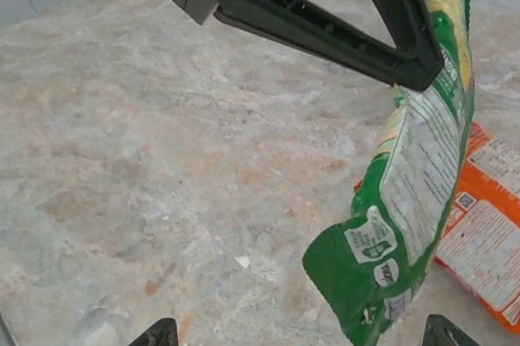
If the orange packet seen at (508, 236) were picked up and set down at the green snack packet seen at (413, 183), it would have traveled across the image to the left.
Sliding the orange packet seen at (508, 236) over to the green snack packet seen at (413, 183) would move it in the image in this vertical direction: up.
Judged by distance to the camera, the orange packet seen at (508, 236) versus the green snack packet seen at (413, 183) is farther.
